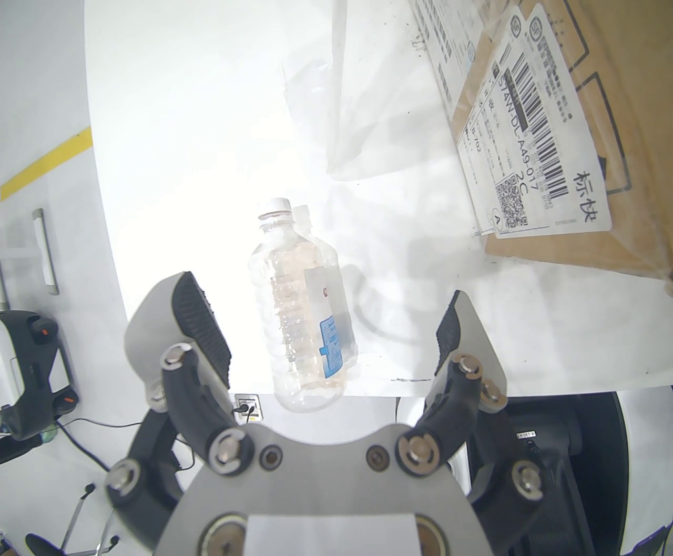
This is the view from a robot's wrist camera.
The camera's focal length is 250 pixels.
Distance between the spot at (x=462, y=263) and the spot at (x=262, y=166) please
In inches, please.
about 7.6 in
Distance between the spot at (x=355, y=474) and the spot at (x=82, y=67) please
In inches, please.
about 70.5 in
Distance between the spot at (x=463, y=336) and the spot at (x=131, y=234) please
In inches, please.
about 13.5 in
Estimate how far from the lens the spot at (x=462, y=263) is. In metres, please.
about 0.198 m
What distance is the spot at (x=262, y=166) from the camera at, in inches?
about 9.0 in
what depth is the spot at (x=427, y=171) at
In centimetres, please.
about 19.5 cm
